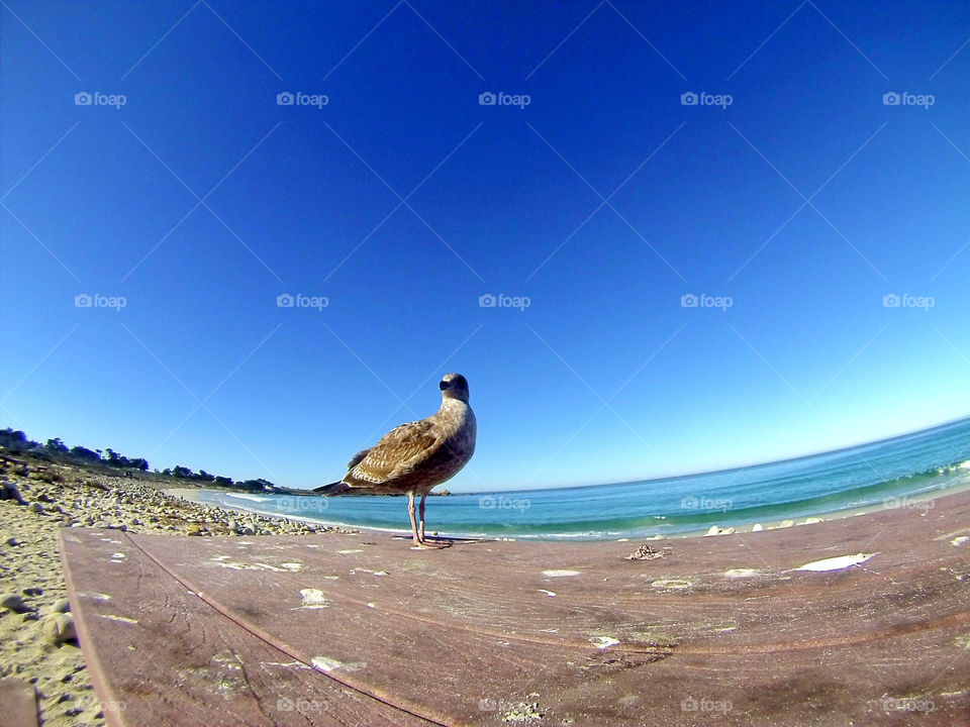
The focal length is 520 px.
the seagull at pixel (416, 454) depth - 122.9 cm
